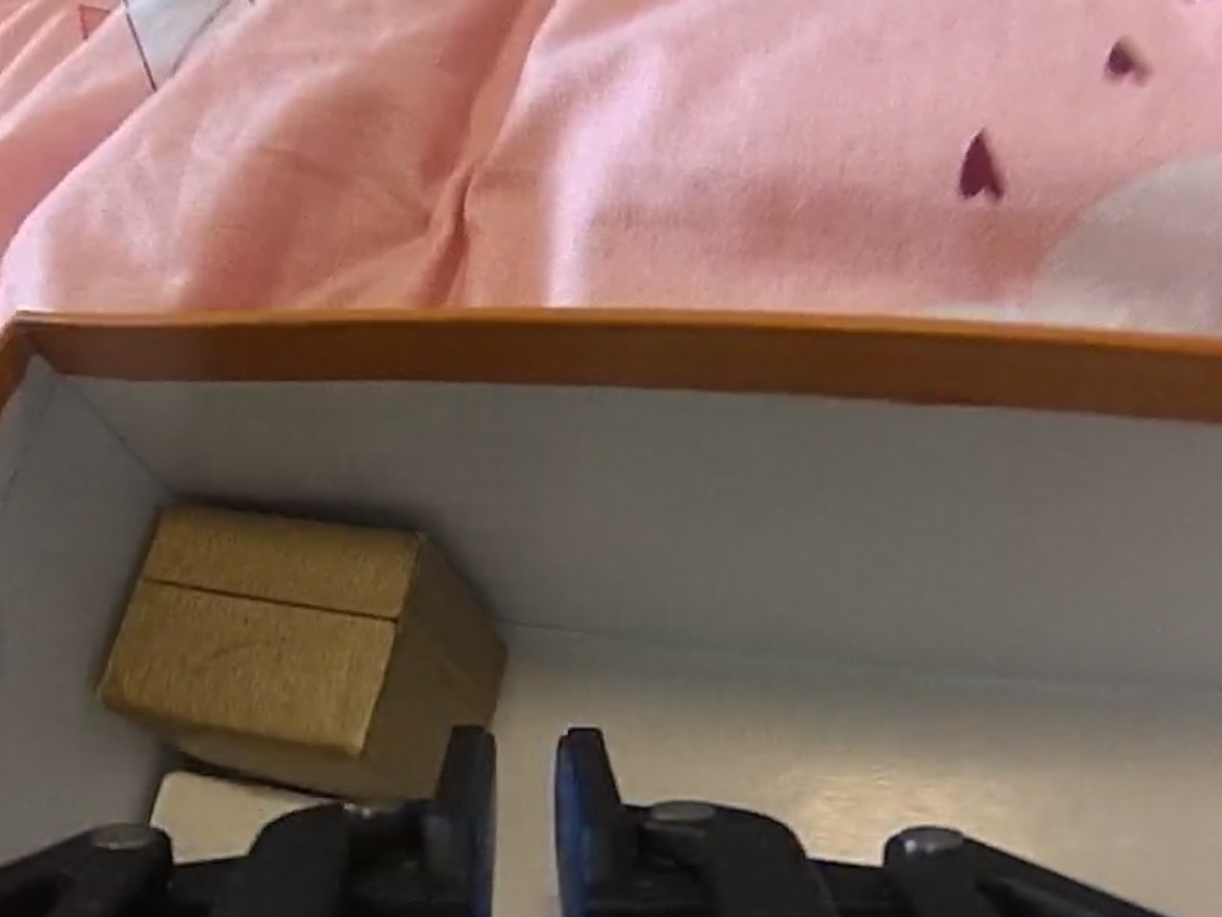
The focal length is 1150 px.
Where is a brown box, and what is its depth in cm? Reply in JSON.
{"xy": [317, 655], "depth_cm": 20.3}
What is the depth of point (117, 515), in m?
0.21
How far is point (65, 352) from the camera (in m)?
0.19
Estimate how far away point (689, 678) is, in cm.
24.1
